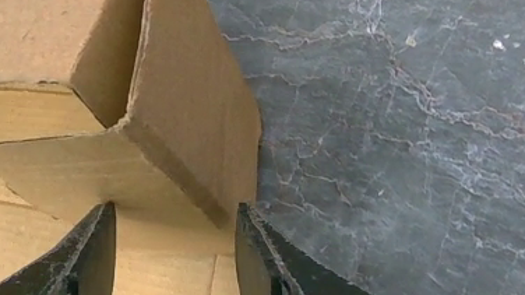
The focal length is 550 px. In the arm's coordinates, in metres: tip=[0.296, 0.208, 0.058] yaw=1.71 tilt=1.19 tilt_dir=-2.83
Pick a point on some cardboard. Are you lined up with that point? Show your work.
Cardboard: at (31, 76)
Spot straight below the gripper: (173, 220)
Error right in the image ≈ -0.004 m
Error up in the image ≈ 0.020 m
Image right, in the arm's axes = (cos(yaw), sin(yaw)) = (cos(1.71), sin(1.71)) = (-0.139, 0.990)
Image up, in the arm's axes = (-sin(yaw), cos(yaw)) = (-0.990, -0.139)
Move = error right × image right + error up × image up = -0.004 × (-0.139, 0.990) + 0.020 × (-0.990, -0.139) = (-0.019, -0.007) m
New position = tip + move = (0.296, 0.208) + (-0.019, -0.007) = (0.277, 0.201) m
Distance to move = √((-0.019)² + (-0.007)²) = 0.02025 m
Lined up (within 0.02 m)? 0.02025 ≥ 0.02, so no
